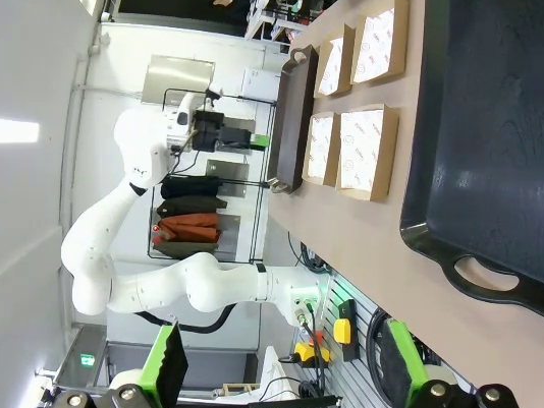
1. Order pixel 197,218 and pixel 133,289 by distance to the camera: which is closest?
pixel 133,289
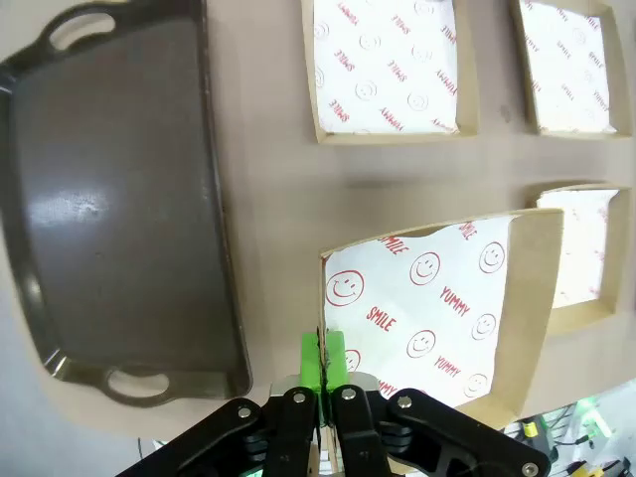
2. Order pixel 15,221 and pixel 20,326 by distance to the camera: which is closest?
pixel 15,221
